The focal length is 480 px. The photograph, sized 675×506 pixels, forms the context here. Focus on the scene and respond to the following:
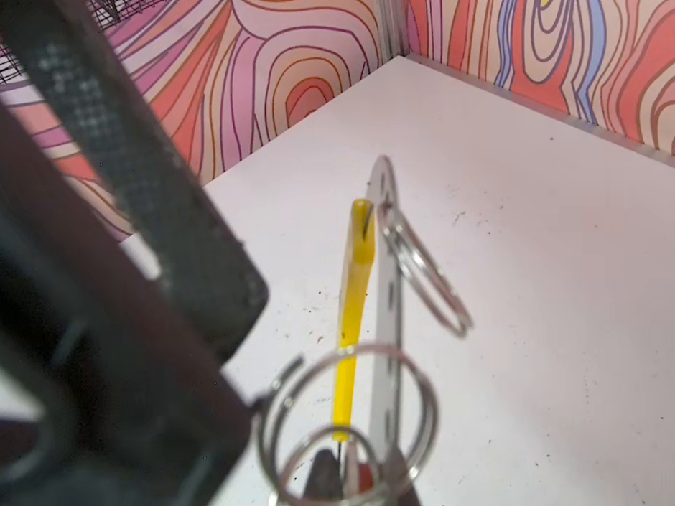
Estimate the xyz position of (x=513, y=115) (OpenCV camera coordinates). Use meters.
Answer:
(0.241, -0.180, 0.641)

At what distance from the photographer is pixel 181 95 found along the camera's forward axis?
64.7 centimetres

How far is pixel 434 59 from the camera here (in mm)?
790

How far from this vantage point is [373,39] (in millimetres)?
798

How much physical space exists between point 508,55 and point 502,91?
0.162ft

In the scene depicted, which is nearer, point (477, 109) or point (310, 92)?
point (477, 109)

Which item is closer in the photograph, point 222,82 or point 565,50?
point 565,50

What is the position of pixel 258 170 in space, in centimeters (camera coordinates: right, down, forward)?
(-11.2, -11.3, 67.8)

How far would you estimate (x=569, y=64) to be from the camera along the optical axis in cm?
60.0

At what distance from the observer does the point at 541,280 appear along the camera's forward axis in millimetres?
477

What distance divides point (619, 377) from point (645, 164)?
0.264 meters

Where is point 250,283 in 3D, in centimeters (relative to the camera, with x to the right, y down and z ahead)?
(-1.3, 0.4, 7.1)

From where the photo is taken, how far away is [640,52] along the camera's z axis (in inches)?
20.62

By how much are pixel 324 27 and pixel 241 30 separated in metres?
0.144

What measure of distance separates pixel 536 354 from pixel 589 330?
5.4 cm

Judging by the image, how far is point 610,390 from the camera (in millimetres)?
403

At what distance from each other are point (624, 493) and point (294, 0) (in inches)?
25.88

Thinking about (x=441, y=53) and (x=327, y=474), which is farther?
(x=441, y=53)

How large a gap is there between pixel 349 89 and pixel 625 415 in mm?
566

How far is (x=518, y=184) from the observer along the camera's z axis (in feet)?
1.846

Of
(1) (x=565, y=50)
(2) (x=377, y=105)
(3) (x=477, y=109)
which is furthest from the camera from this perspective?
(2) (x=377, y=105)

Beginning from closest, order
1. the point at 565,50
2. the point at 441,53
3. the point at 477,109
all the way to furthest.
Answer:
the point at 565,50, the point at 477,109, the point at 441,53

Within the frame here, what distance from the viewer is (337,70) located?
78.6 cm
